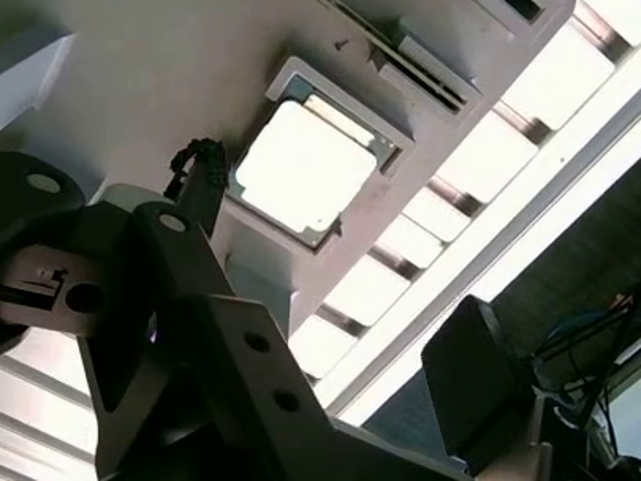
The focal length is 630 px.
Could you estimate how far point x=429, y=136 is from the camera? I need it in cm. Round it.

Point x=429, y=136 sits 25 cm from the camera.

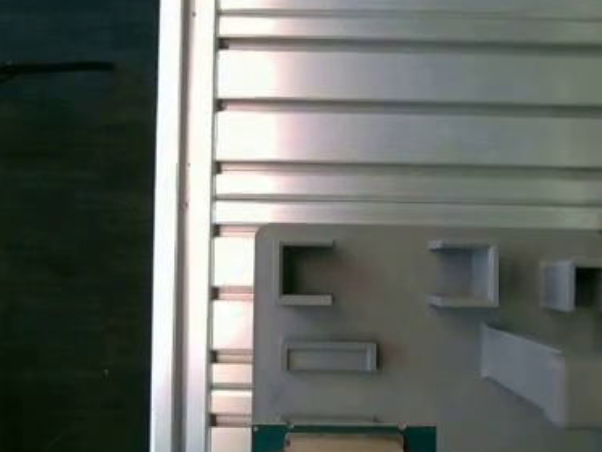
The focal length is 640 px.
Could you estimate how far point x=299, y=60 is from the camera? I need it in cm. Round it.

Point x=299, y=60 sits 41 cm from the camera.

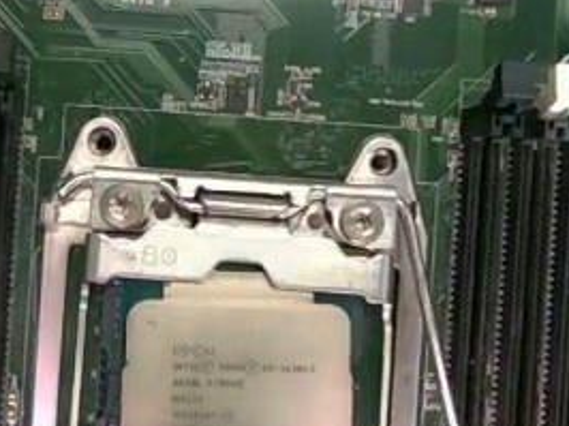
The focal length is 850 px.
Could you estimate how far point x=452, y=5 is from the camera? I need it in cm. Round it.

Point x=452, y=5 sits 18 cm from the camera.

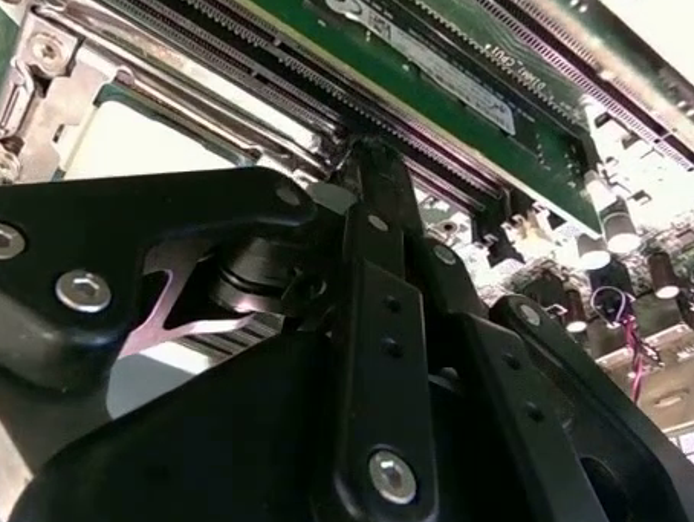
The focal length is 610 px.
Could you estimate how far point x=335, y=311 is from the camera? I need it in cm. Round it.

Point x=335, y=311 sits 9 cm from the camera.

